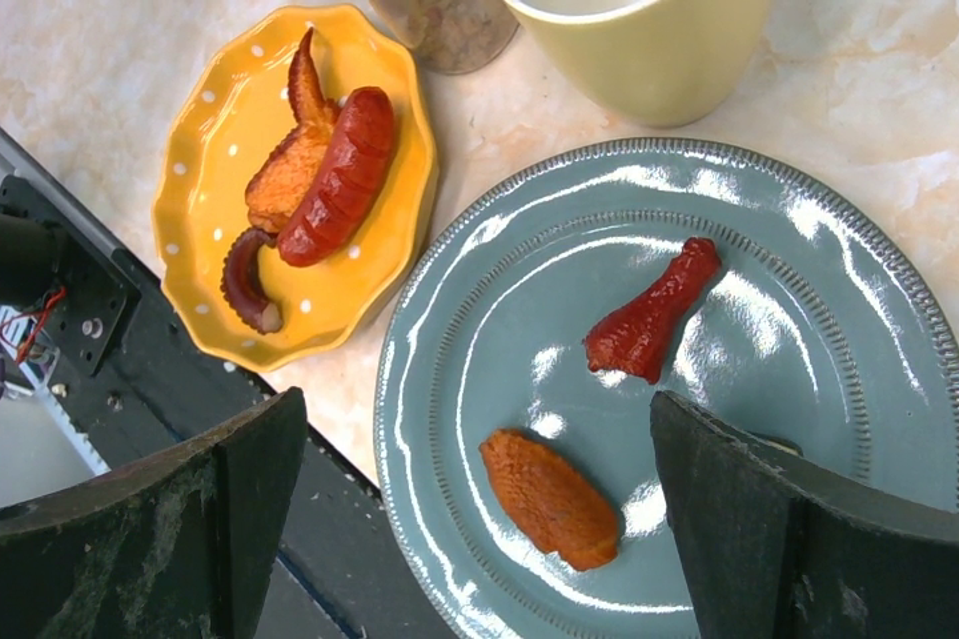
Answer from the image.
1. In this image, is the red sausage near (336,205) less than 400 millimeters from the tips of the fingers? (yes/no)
Yes.
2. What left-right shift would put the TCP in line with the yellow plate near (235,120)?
Left 14.9 centimeters.
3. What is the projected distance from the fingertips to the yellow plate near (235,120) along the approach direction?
23.4 centimeters.
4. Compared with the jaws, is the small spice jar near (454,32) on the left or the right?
Left.
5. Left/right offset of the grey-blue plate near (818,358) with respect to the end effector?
Right 11.7 centimeters.
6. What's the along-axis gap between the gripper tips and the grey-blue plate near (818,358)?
3.8 centimeters.
